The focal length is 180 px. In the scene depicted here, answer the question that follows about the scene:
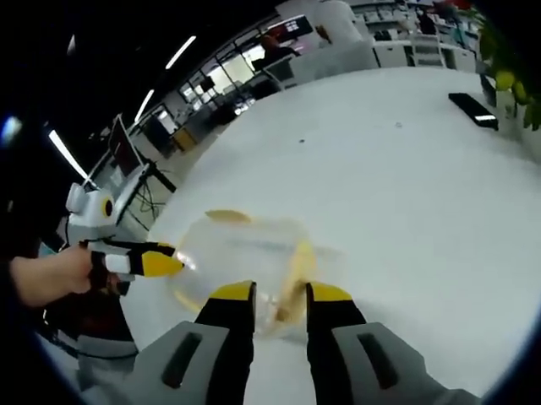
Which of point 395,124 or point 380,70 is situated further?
point 380,70

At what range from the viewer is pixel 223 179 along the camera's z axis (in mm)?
441

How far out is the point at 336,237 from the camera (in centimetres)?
20.1

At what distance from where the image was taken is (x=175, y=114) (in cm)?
443.4

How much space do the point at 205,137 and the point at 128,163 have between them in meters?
4.558

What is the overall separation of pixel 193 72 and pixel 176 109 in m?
1.310

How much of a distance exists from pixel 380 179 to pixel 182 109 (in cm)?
598.4

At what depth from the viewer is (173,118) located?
443.9cm

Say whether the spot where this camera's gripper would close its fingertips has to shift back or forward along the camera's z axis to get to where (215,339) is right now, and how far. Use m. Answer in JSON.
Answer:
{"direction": "back", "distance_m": 0.079}

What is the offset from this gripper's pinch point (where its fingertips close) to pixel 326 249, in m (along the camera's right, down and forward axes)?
(0.045, -0.004, 0.070)

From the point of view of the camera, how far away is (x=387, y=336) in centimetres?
4.4

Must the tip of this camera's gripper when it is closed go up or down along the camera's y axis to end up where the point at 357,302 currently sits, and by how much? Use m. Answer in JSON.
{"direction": "down", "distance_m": 0.040}

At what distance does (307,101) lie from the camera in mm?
544

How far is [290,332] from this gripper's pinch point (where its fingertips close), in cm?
8.2

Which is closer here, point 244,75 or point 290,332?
point 290,332

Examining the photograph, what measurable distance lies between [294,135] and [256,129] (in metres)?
0.218

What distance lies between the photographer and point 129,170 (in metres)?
0.575

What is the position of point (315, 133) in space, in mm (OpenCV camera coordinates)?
(84, -160, 371)

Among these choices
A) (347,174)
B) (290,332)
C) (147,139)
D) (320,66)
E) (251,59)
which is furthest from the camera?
(147,139)

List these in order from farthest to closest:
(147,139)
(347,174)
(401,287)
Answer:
(147,139) → (347,174) → (401,287)

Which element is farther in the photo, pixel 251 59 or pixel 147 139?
pixel 147 139

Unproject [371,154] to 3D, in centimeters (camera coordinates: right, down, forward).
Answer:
(15.1, -8.2, 25.4)

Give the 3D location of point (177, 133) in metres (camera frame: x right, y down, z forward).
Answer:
(-2.871, -2.044, 4.229)

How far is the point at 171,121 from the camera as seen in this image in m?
4.453

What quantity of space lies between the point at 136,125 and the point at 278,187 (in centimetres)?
616.3

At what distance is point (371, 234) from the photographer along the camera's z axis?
7.10 inches

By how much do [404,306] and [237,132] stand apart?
2.417 feet
